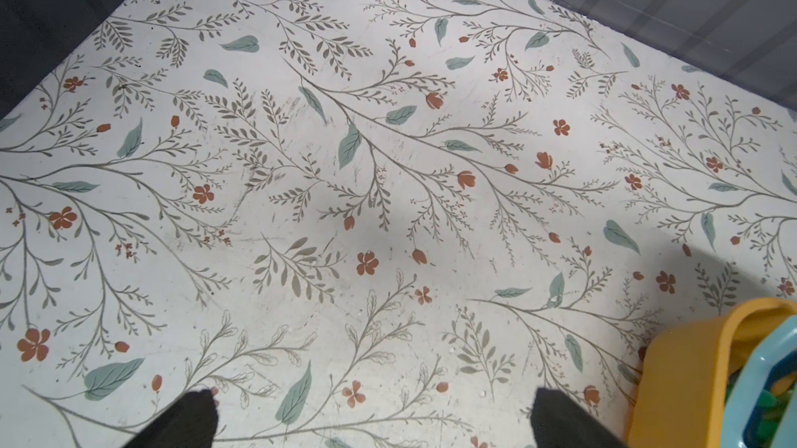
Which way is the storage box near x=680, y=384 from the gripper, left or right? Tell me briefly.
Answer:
Right, I think.
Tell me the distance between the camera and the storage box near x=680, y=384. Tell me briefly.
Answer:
19.3 centimetres.
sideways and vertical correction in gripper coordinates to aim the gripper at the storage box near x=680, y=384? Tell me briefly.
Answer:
You'd move 17.9 centimetres to the right and 8.0 centimetres down.
